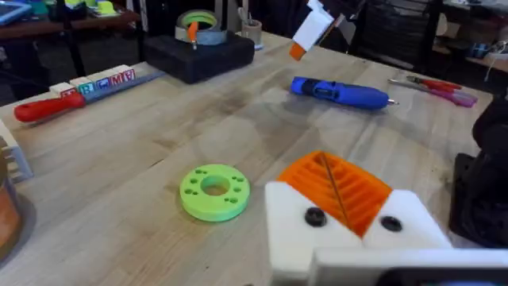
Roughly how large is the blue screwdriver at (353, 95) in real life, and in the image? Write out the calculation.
True span ≈ 24.6 cm
Edges: (291, 85), (398, 103)
Span in the image = √((398 - 291)² + (103 - 85)²) = 109 px
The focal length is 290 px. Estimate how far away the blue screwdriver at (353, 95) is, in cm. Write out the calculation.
Depth = focal length · true span / span in the image = 290 · 24.6 / 109 = 65.4 cm
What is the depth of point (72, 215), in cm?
33.8
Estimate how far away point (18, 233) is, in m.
0.30
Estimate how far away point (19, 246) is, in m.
0.30
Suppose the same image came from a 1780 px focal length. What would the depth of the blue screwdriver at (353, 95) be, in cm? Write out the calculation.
Depth = focal length · true span / span in the image = 1780 · 24.6 / 109 = 401.7 cm
